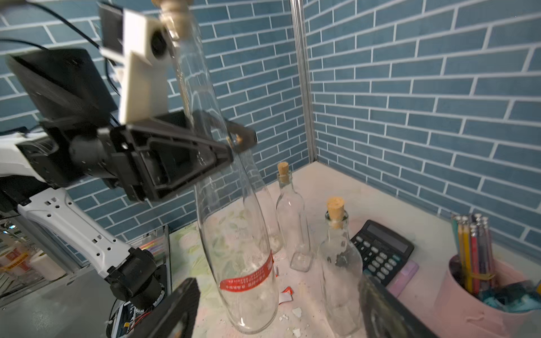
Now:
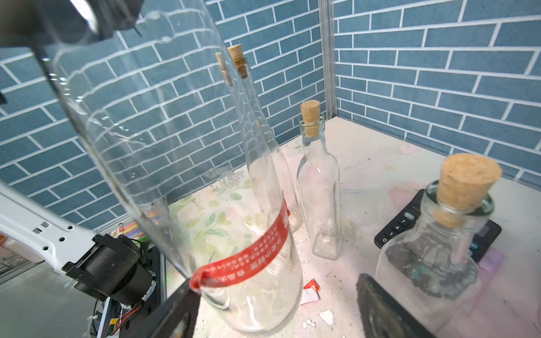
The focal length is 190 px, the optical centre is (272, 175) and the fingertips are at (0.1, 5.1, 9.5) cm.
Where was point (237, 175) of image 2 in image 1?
[234, 206]
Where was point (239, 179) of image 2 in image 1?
[235, 210]
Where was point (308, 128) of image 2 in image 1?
[282, 178]
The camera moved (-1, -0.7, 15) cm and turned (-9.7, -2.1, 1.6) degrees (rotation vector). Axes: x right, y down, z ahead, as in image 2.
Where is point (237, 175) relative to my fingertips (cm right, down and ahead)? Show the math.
In image 1: (234, 206)
Lens distortion: small, but non-square pixels can throw off triangulation
Estimated depth ≈ 9.0 cm
Right of the camera = (x − centre x) × depth / focal length = (237 − 272) × 9.0 / 190 = -1.7 cm
Down from the camera = (y − centre y) × depth / focal length = (175 − 175) × 9.0 / 190 = 0.0 cm
Offset = (right, down, depth) − fingertips = (-1.7, 0.0, 9.0) − (0.1, 5.1, 9.5) = (-1.8, -5.1, -0.5) cm
Would the fingertips close on that exact spot? no
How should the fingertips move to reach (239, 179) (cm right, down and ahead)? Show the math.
In image 1: (235, 210)
Lens distortion: small
Corrected for the turn = (235, 210) rotated by (9.7, 2.1, -1.6) degrees = (243, 178)
Disparity in x = 243 − 239 = 4 px, too small to triangulate
Estimated depth ≈ 9.1 cm
Right of the camera = (x − centre x) × depth / focal length = (239 − 272) × 9.1 / 190 = -1.6 cm
Down from the camera = (y − centre y) × depth / focal length = (179 − 175) × 9.1 / 190 = 0.2 cm
Offset = (right, down, depth) − fingertips = (-1.6, 0.2, 9.1) − (0.1, 5.1, 9.5) = (-1.7, -4.9, -0.4) cm
Would the fingertips close on that exact spot? no
